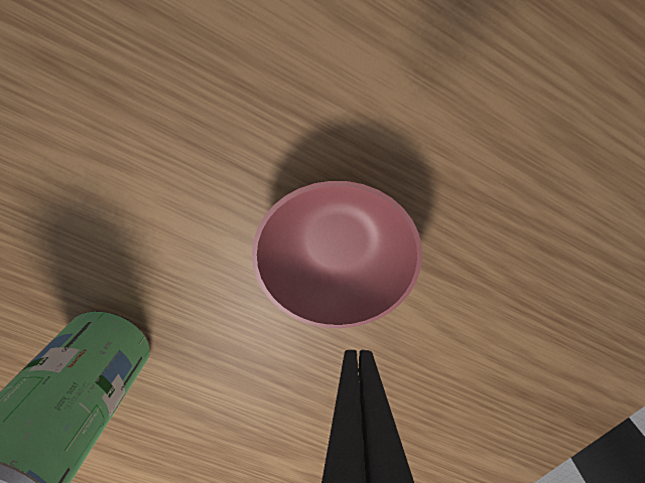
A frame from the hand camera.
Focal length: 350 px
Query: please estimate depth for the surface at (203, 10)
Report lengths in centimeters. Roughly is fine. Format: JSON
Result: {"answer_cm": 19}
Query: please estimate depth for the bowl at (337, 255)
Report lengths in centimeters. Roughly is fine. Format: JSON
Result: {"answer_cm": 25}
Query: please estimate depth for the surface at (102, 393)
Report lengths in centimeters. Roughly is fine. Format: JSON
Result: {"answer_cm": 23}
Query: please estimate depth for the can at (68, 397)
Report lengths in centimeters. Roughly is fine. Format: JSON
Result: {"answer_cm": 22}
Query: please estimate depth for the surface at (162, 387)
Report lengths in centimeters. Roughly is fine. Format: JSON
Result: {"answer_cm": 32}
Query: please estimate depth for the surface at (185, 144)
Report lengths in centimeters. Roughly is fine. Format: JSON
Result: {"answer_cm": 22}
